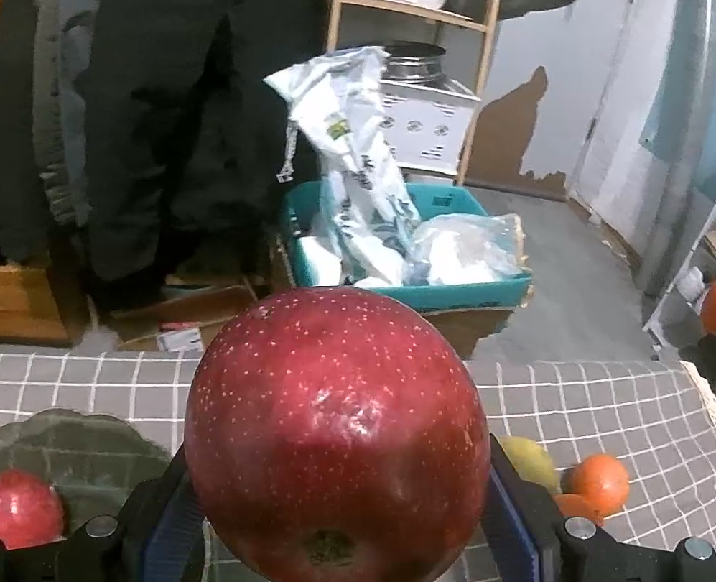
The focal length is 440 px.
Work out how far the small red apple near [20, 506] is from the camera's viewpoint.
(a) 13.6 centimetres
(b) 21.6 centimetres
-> b
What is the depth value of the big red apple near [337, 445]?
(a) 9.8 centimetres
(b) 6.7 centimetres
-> b
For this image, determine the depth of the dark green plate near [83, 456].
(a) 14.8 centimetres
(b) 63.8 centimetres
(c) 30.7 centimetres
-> c
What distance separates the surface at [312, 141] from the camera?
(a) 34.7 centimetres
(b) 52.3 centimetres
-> b
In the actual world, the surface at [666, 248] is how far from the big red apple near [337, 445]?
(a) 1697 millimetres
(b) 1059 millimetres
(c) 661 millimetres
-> a
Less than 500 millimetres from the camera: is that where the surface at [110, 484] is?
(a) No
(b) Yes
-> b
